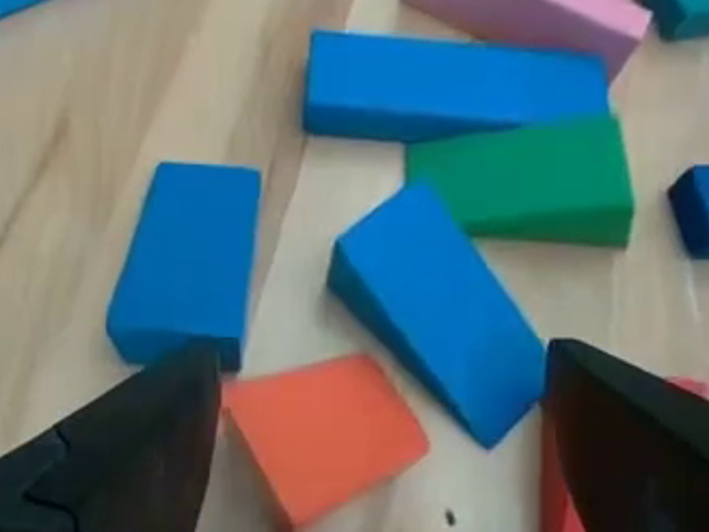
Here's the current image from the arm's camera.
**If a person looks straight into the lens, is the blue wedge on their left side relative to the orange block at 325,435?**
yes

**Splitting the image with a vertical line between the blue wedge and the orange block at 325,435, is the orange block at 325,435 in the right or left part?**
left

